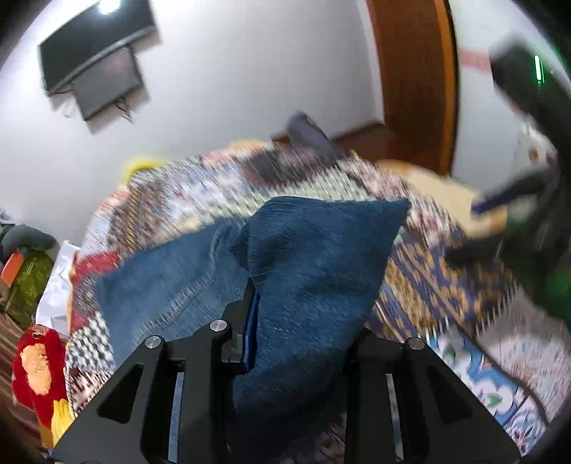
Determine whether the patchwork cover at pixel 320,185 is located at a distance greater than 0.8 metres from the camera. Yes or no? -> no
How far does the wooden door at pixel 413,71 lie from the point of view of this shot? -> 1.17 metres
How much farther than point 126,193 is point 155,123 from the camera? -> 0.50 metres
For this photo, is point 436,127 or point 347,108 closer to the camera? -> point 436,127
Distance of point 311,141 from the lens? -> 1.37 metres
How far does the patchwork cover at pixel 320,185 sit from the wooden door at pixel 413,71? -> 1.72 metres
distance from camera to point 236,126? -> 1.30 metres
